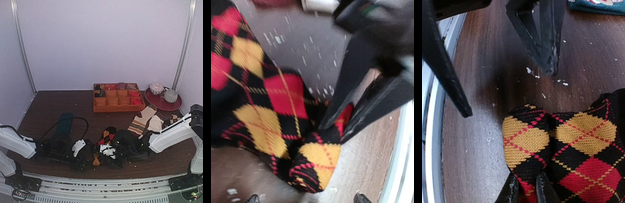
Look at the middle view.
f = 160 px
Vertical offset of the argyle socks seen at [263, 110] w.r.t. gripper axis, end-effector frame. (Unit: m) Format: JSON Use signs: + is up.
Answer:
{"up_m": 0.037}
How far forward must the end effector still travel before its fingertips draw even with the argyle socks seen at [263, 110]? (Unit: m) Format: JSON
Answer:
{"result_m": 0.061}
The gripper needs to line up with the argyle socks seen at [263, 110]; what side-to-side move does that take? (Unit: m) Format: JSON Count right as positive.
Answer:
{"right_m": -0.038}
